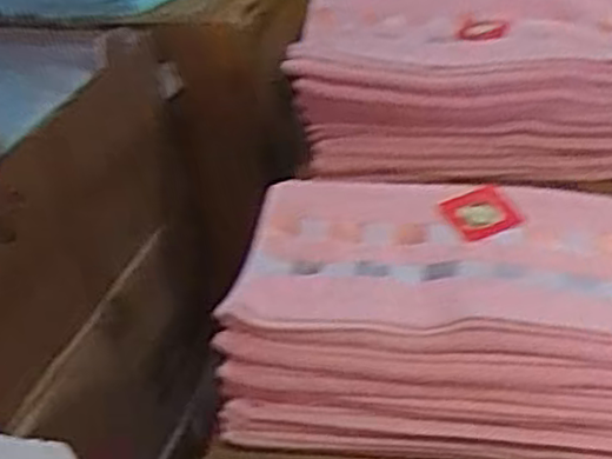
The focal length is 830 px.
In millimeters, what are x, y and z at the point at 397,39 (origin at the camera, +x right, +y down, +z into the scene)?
(94, -196, 867)

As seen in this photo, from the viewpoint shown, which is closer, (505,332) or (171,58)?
(505,332)

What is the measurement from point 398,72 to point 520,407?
0.398 metres

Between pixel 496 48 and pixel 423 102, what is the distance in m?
0.090

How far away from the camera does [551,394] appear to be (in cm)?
52.3

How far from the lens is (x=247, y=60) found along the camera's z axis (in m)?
0.888

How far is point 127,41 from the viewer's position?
883 mm

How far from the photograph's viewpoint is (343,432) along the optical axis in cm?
56.9

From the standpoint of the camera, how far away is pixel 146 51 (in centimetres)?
89.0

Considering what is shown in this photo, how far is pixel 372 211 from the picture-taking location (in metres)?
0.653

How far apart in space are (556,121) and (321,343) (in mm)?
390

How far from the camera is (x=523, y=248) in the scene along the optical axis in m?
0.598

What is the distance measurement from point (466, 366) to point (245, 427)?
163 millimetres

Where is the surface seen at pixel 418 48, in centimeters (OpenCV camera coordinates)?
(11.3, -18.1, 84.0)

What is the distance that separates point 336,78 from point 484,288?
13.60 inches

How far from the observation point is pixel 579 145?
81.9 centimetres

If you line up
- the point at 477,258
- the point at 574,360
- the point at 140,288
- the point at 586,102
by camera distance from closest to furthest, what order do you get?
the point at 574,360 → the point at 477,258 → the point at 586,102 → the point at 140,288

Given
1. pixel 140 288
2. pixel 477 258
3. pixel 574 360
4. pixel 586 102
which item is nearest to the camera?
pixel 574 360

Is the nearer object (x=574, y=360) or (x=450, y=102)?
(x=574, y=360)

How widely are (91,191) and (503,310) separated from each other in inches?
18.79

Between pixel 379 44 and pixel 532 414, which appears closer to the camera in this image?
pixel 532 414

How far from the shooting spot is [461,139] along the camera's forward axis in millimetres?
840

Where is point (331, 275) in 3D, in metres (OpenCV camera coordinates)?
(0.019, 0.034, 0.607)
